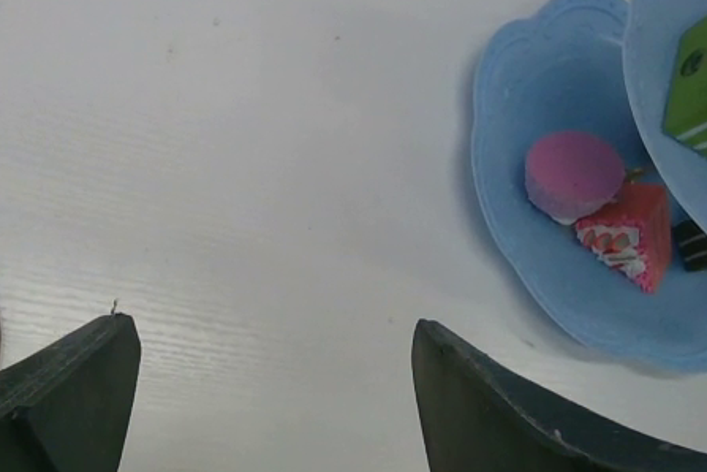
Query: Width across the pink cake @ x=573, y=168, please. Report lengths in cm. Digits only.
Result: 5.7
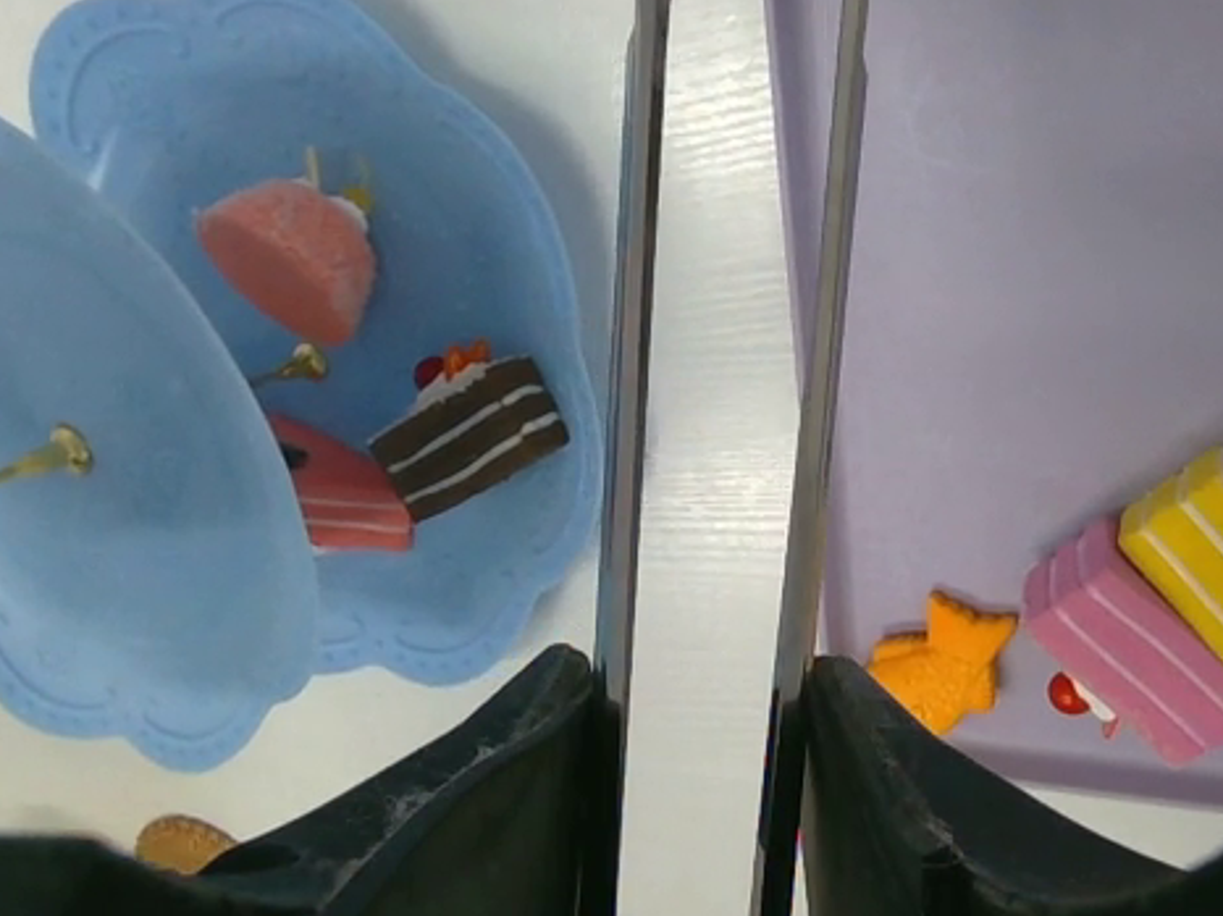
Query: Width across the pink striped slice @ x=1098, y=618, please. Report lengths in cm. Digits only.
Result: 3.1
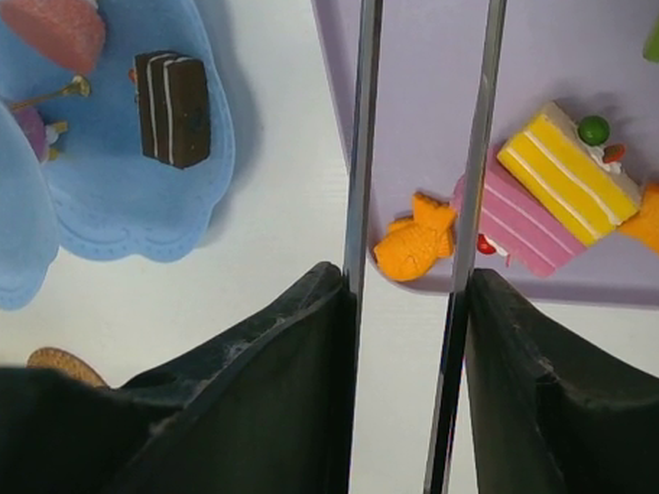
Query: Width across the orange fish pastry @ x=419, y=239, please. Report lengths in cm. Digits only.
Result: 3.4
